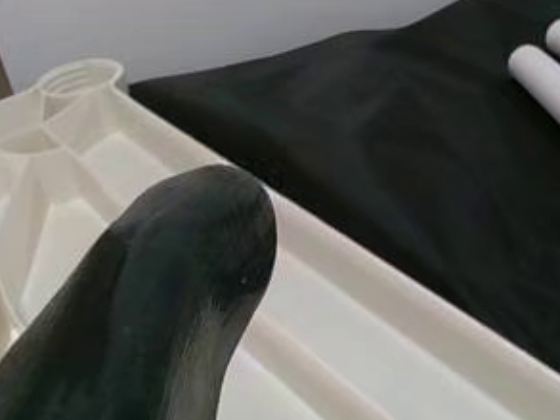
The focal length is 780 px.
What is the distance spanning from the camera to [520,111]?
455mm

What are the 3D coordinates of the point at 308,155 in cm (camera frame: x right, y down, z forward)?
(1.7, -3.1, 43.9)

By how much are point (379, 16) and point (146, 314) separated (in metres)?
0.598

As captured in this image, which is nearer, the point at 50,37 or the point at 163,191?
the point at 163,191

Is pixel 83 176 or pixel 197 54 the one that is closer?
pixel 83 176

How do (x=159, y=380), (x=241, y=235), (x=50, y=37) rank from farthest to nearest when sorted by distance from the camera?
1. (x=50, y=37)
2. (x=241, y=235)
3. (x=159, y=380)

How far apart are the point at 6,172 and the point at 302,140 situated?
6.42 inches

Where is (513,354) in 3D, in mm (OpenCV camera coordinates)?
(83, 51, 272)

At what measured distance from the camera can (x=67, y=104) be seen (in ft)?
1.574

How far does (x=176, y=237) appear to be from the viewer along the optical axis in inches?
3.16

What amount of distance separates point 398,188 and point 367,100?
10.9cm

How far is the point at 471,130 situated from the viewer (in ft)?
1.448

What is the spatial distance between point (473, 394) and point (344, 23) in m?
0.424

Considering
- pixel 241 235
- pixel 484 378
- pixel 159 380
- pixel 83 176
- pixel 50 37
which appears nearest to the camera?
pixel 159 380

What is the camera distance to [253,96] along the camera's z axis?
0.518 metres

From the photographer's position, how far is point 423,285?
32.7cm

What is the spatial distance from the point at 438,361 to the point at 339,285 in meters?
0.060

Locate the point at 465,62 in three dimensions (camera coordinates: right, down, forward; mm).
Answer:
(128, -102, 520)

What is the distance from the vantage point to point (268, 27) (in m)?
0.613

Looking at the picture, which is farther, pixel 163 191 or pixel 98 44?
pixel 98 44

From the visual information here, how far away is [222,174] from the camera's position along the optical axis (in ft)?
0.327

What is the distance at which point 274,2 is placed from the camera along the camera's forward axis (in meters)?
0.604

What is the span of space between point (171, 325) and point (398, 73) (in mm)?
471
